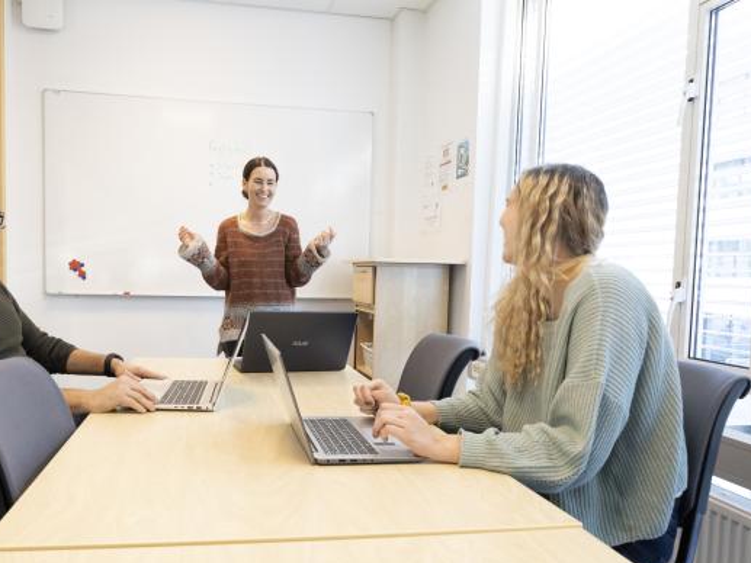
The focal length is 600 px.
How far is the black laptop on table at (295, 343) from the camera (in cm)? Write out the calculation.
Edges: (239, 342), (352, 342)
Physical size: about 34.1 cm
Apparent size = 352 - 239 = 113 px
Distance from the camera = focal length * physical size / apparent size = 600 * 34.1 / 113 = 181.1 cm
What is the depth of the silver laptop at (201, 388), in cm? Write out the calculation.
Edges: (157, 396), (249, 327)
Physical size: about 30.1 cm
Apparent size = sqrt((249 - 157)^2 + (396 - 327)^2) = 115 px
Distance from the camera = focal length * physical size / apparent size = 600 * 30.1 / 115 = 157.0 cm
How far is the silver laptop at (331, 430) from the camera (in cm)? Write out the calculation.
Edges: (260, 335), (422, 460)
Physical size: about 38.7 cm
Apparent size = sqrt((422 - 260)^2 + (460 - 335)^2) = 205 px
Distance from the camera = focal length * physical size / apparent size = 600 * 38.7 / 205 = 113.3 cm
